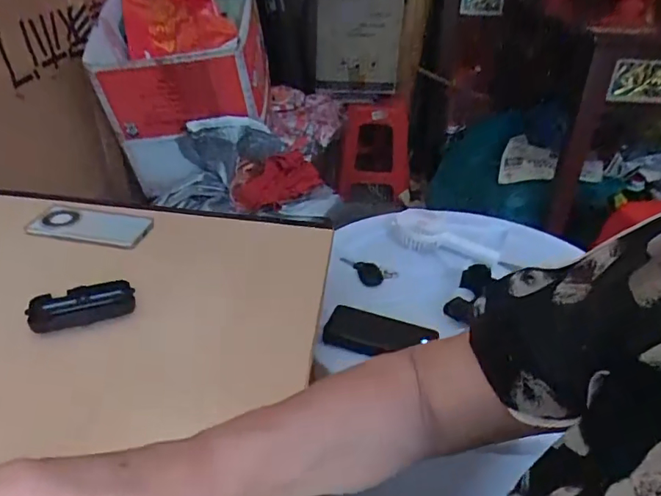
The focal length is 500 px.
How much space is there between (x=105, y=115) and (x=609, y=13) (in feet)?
7.19

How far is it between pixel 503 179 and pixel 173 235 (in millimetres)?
1607

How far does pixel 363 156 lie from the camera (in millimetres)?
2416

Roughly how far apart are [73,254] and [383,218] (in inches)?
22.53

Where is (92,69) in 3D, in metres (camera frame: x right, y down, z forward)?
(-0.582, -0.437, 1.233)

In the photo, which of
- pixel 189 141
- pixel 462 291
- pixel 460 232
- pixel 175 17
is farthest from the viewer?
pixel 175 17

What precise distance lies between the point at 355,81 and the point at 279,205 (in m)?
1.29

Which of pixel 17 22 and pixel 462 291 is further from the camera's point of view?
pixel 17 22

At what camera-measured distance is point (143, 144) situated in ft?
4.38

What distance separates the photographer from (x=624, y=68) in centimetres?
158.5

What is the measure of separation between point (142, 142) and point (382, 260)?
0.77 m

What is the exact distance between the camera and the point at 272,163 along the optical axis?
4.447 ft

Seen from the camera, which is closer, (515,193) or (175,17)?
(175,17)

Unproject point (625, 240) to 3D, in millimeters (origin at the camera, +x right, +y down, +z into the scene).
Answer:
(174, -5, 297)

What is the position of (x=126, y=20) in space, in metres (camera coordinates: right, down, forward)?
(-0.605, -0.677, 1.498)

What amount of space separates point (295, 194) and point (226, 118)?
0.26m

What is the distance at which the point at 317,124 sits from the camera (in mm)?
1805

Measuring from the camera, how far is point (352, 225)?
101.2 centimetres

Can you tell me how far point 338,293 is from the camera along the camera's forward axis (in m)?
0.83

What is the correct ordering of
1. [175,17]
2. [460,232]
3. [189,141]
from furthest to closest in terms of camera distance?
[175,17]
[189,141]
[460,232]

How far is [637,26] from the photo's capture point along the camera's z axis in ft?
7.35

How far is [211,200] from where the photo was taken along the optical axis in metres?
1.37

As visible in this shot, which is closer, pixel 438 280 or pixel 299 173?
pixel 438 280
